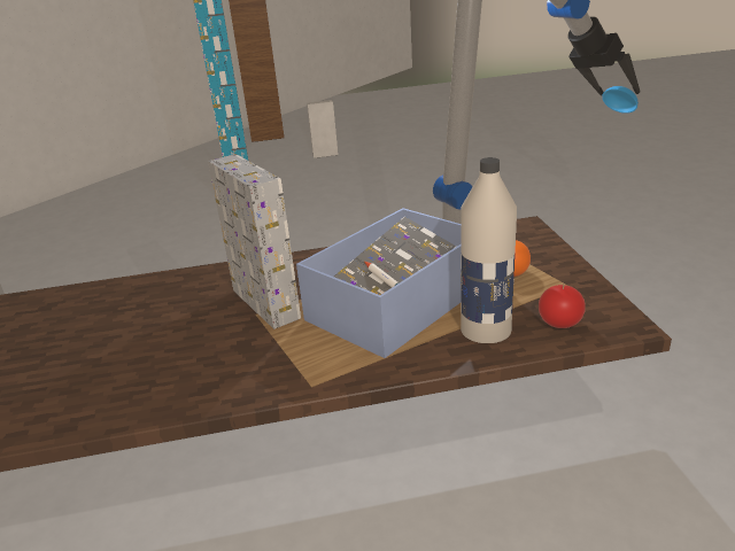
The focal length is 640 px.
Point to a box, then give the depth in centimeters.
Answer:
(256,238), 109.0 centimeters

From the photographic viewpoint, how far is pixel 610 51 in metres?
1.36

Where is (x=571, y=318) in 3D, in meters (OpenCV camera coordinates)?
(0.345, 0.073, 1.075)

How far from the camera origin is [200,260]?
2.89 metres

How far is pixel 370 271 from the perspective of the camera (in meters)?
1.17

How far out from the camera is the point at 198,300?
1.29 meters

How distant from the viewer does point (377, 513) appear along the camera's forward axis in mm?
1575

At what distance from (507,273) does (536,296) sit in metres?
0.21

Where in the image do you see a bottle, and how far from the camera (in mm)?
[487, 257], 1009 mm

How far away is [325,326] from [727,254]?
6.944 ft

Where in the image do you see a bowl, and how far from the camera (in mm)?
(620, 99), 1522 mm

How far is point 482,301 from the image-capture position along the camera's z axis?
3.443 feet

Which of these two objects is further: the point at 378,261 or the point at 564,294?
the point at 378,261

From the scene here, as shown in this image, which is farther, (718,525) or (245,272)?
(718,525)

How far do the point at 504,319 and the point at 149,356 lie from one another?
0.62 m

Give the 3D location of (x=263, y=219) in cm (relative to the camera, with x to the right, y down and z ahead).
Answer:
(-17.6, -9.4, 107.5)

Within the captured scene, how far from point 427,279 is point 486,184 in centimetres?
20.9

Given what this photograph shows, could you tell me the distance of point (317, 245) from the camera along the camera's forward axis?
293.7 centimetres

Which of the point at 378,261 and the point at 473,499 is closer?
the point at 378,261

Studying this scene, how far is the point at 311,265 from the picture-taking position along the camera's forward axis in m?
1.16
